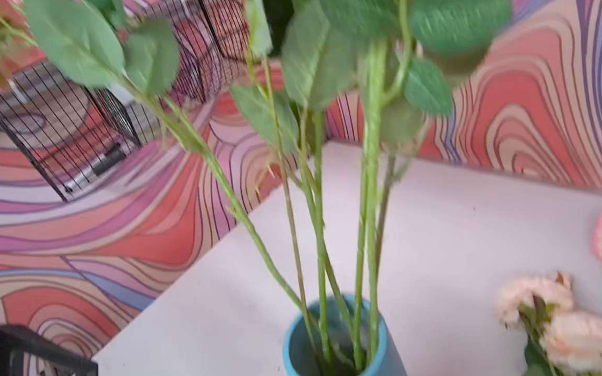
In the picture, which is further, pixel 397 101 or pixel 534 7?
pixel 534 7

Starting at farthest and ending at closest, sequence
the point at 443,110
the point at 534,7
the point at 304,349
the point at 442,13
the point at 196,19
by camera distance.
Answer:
the point at 196,19, the point at 534,7, the point at 304,349, the point at 443,110, the point at 442,13

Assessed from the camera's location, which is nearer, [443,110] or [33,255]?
[443,110]

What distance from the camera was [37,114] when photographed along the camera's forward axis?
538mm

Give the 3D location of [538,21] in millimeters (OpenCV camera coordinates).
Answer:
(334, -216, 496)

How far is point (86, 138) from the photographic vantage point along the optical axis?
584 millimetres

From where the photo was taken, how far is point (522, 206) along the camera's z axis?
1.775 ft

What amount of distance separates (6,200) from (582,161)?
88.9cm

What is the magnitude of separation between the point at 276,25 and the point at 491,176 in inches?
21.72

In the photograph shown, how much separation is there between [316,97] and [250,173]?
640 mm

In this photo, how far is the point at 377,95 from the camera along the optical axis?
176 millimetres

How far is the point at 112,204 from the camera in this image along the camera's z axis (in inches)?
25.30

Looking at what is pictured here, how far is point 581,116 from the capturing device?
51.0 cm

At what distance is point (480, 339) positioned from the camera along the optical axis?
1.322 feet

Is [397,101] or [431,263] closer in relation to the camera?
[397,101]

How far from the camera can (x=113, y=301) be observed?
0.673 metres

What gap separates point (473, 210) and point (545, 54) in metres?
0.232

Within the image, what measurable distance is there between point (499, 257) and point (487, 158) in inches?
9.26

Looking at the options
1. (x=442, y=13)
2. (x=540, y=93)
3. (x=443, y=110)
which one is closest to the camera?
(x=442, y=13)

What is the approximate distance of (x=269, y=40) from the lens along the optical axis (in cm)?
19.1

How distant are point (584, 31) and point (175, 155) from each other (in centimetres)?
67.6

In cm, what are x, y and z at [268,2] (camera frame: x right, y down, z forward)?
(-1.7, -8.8, 18.8)

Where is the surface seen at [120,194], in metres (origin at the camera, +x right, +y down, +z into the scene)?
(-0.325, 0.014, 0.648)
